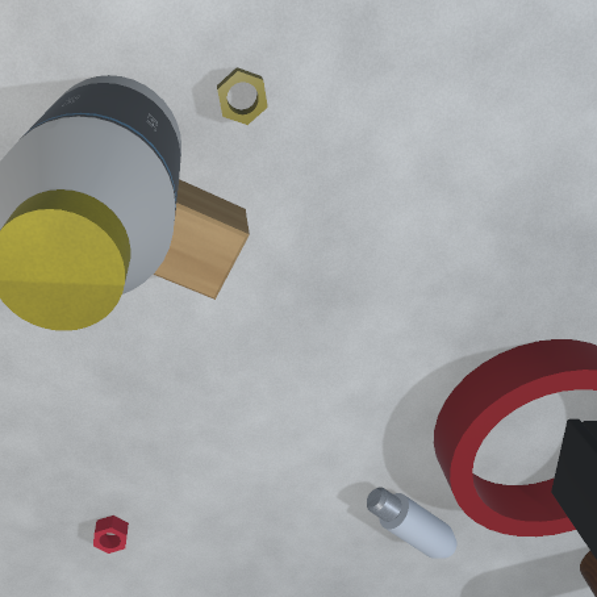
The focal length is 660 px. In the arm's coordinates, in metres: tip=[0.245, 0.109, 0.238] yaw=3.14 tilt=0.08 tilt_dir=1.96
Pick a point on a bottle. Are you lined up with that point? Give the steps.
Bottle: at (84, 204)
Going straight down, the gripper lands at: (216, 151)
Error right in the picture ≈ -0.030 m
Error up in the picture ≈ 0.017 m, ignoring height (the point only appears below the landing spot because of the viewpoint)
Picture right, in the arm's axes = (cos(yaw), sin(yaw)) = (cos(3.14), sin(3.14)) = (-1.000, 0.002)
Picture up, in the arm's axes = (-sin(yaw), cos(yaw)) = (-0.002, -1.000)
Move = error right × picture right + error up × picture up = -0.030 × (-1.000, 0.002) + 0.017 × (-0.002, -1.000) = (0.030, -0.017) m
Goal = tip + move = (0.245, 0.109) + (0.030, -0.017) = (0.275, 0.092) m
Distance to move = √(0.030² + (-0.017)²) = 0.034 m
Lined up (within 0.02 m)? 0.034 ≥ 0.02, so no
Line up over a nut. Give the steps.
Nut: at (254, 108)
Going straight down, the gripper lands at: (216, 151)
Error right in the picture ≈ 0.014 m
Error up in the picture ≈ 0.017 m
Picture right, in the arm's axes = (cos(yaw), sin(yaw)) = (cos(3.14), sin(3.14)) = (-1.000, 0.002)
Picture up, in the arm's axes = (-sin(yaw), cos(yaw)) = (-0.002, -1.000)
Move = error right × picture right + error up × picture up = 0.014 × (-1.000, 0.002) + 0.017 × (-0.002, -1.000) = (-0.014, -0.017) m
Goal = tip + move = (0.245, 0.109) + (-0.014, -0.017) = (0.231, 0.092) m
Distance to move = √((-0.014)² + (-0.017)²) = 0.022 m
Lined up before the move (within 0.02 m)? 0.022 ≥ 0.02, so no
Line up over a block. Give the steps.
Block: at (204, 241)
Going straight down, the gripper lands at: (216, 151)
Error right in the picture ≈ -0.005 m
Error up in the picture ≈ -0.023 m
Picture right, in the arm's axes = (cos(yaw), sin(yaw)) = (cos(3.14), sin(3.14)) = (-1.000, 0.002)
Picture up, in the arm's axes = (-sin(yaw), cos(yaw)) = (-0.002, -1.000)
Move = error right × picture right + error up × picture up = -0.005 × (-1.000, 0.002) + (-0.023) × (-0.002, -1.000) = (0.005, 0.023) m
Goal = tip + move = (0.245, 0.109) + (0.005, 0.023) = (0.250, 0.132) m
Distance to move = √(0.005² + 0.023²) = 0.024 m
Lined up before the move (within 0.02 m)? 0.024 ≥ 0.02, so no
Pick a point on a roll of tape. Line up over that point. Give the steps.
Roll of tape: at (508, 392)
Going straight down, the gripper lands at: (216, 151)
Error right in the picture ≈ 0.117 m
Error up in the picture ≈ -0.098 m
Picture right, in the arm's axes = (cos(yaw), sin(yaw)) = (cos(3.14), sin(3.14)) = (-1.000, 0.002)
Picture up, in the arm's axes = (-sin(yaw), cos(yaw)) = (-0.002, -1.000)
Move = error right × picture right + error up × picture up = 0.117 × (-1.000, 0.002) + (-0.098) × (-0.002, -1.000) = (-0.117, 0.098) m
Goal = tip + move = (0.245, 0.109) + (-0.117, 0.098) = (0.128, 0.207) m
Distance to move = √((-0.117)² + 0.098²) = 0.153 m
Lined up before the move (within 0.02 m)? 0.153 ≥ 0.02, so no
